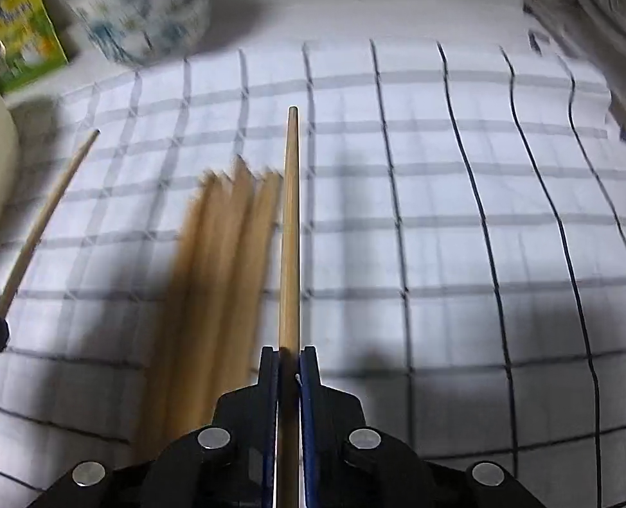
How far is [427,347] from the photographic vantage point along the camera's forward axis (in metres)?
0.170

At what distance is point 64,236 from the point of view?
227 mm

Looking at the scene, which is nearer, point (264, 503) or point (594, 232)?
point (264, 503)

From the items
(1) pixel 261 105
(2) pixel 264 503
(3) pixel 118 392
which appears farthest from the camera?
(1) pixel 261 105

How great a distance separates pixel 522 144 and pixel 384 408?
0.611 feet

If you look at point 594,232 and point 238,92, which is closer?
point 594,232

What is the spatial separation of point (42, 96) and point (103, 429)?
390 mm

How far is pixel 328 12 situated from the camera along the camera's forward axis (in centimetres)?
34.5

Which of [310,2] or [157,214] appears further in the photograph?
[310,2]

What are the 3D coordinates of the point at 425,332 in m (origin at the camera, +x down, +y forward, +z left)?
(0.036, 0.174, -0.052)

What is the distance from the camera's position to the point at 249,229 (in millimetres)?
210

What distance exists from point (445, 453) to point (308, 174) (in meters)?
0.165

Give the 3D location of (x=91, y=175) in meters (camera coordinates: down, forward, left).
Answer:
(-0.059, 0.253, 0.161)

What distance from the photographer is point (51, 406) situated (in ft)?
0.551

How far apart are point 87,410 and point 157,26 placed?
0.923 feet

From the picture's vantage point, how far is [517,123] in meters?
0.235

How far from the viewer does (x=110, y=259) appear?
0.698 feet

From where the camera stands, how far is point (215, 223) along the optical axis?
214 millimetres

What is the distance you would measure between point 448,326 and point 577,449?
0.292 ft

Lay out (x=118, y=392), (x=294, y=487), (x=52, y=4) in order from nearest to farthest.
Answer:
(x=294, y=487), (x=118, y=392), (x=52, y=4)

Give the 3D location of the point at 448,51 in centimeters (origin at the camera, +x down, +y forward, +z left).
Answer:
(-13.9, 23.4, -9.5)

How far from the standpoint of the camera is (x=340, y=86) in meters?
0.256

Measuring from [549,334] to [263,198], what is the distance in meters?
0.168
